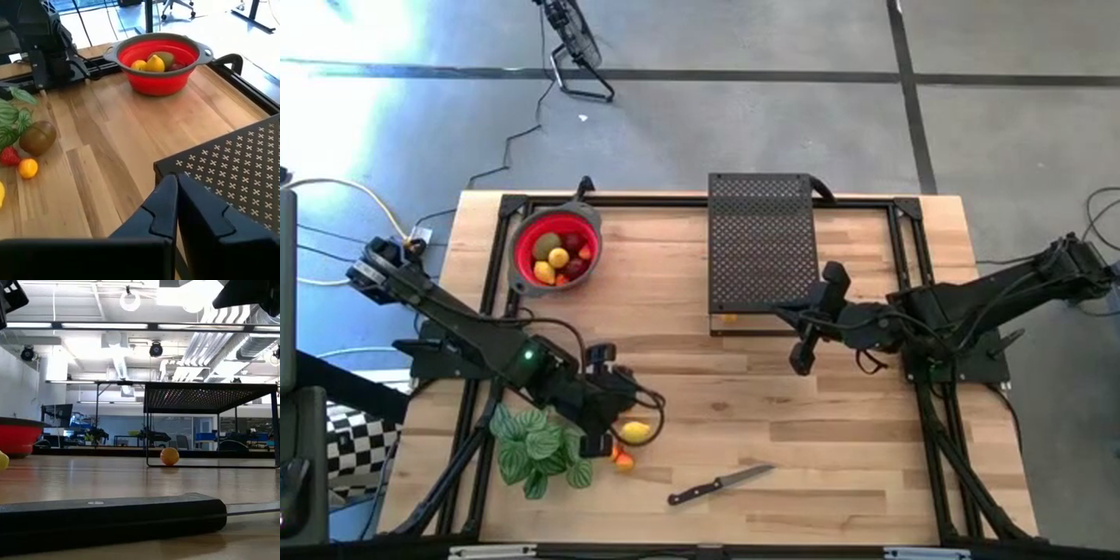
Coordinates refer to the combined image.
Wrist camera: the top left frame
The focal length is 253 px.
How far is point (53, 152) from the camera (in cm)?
46.9
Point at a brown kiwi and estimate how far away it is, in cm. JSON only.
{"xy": [38, 137], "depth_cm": 44.9}
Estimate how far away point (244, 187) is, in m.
0.241
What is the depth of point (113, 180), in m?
0.420
